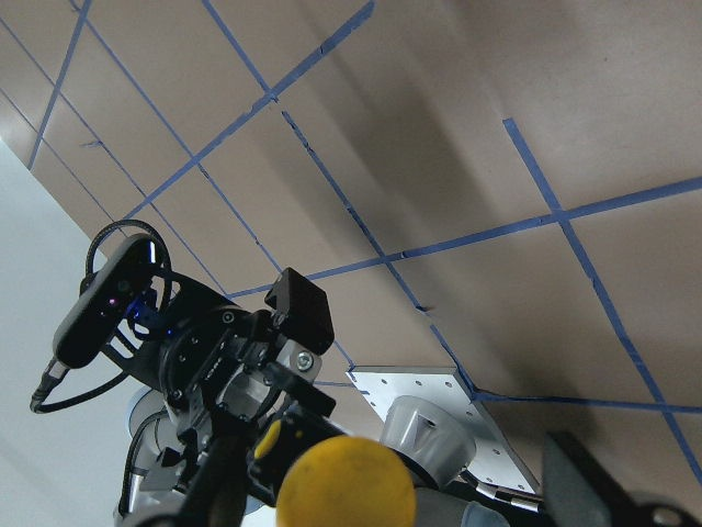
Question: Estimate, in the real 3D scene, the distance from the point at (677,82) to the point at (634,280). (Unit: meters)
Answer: 0.182 m

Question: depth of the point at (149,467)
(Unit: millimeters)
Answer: 496 mm

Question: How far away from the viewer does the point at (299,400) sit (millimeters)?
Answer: 213 mm

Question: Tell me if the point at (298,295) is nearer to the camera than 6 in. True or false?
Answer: False

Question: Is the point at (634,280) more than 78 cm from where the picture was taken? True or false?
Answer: False

